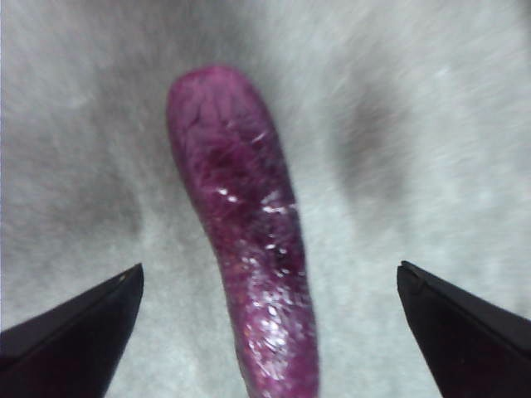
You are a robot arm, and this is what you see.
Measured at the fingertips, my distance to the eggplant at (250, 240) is 0.6 inches.
